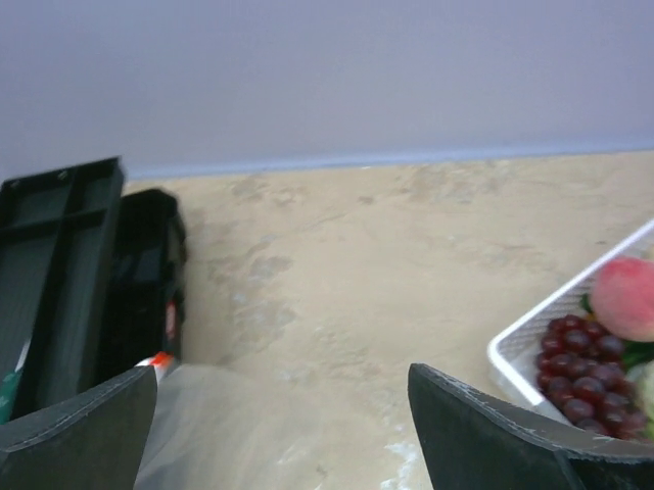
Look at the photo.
the pink-red fruit located at x=639, y=295 distance along gripper axis: 17 cm
the pink-red fruit located at x=639, y=295 side-to-side offset: right: 31 cm
